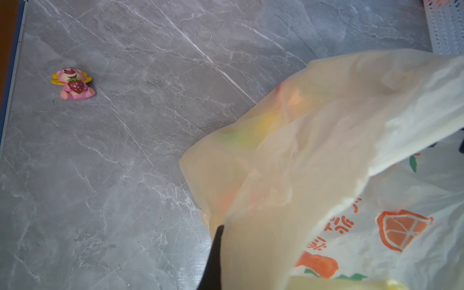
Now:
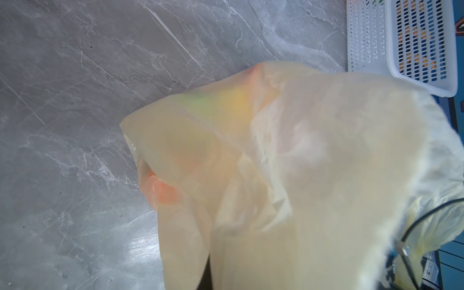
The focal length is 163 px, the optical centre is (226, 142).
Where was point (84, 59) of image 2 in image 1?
[177, 116]
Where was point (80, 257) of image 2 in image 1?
[171, 273]
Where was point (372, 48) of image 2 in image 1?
out of view
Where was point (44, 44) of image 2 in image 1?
[154, 109]
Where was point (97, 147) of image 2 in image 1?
[184, 182]
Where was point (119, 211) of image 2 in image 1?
[198, 237]
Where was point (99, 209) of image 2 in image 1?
[185, 233]
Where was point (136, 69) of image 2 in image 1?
[211, 118]
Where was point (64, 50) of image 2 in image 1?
[165, 111]
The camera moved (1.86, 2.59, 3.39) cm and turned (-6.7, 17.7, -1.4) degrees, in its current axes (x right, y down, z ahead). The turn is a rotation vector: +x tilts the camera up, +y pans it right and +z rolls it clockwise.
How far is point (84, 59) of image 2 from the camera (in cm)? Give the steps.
Same point in image 1: (177, 116)
Lens distortion: small, but non-square pixels can throw off triangulation
Estimated depth ~ 23.6 cm
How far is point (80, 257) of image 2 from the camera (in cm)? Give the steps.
Same point in image 1: (171, 273)
Lens distortion: small, but non-square pixels can throw off triangulation
Estimated depth ~ 22.2 cm
